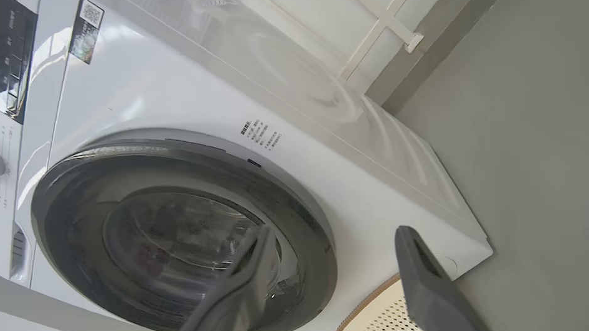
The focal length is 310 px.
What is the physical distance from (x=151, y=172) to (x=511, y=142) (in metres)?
0.670

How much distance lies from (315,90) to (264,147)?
18.4cm

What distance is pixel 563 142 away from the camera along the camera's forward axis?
1.614 ft

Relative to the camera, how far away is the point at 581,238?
1.286 ft

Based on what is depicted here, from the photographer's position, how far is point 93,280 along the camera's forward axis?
550 millimetres

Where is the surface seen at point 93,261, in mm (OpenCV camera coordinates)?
(-347, 167, 541)

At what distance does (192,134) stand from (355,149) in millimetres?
230

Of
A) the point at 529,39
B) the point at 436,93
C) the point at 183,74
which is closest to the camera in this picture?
the point at 183,74

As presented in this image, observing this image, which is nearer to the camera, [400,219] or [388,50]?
[400,219]

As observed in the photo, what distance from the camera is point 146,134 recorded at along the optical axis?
0.414 meters

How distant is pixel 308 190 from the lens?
0.454 metres

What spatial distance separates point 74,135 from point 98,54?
0.409ft

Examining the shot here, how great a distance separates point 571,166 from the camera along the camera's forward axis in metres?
0.458

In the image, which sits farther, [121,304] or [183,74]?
[121,304]

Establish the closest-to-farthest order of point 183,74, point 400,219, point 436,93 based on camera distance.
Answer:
point 183,74 → point 400,219 → point 436,93

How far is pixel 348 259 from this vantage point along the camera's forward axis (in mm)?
531

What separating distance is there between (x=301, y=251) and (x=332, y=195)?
10.2 cm

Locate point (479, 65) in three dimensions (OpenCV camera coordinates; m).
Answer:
(0.524, -0.285, 0.825)

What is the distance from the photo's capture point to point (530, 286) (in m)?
0.427

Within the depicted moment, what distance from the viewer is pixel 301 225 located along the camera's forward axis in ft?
1.425

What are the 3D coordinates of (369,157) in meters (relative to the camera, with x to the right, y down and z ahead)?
(0.115, -0.012, 0.459)

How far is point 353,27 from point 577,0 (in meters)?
0.690

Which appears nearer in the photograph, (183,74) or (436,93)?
(183,74)
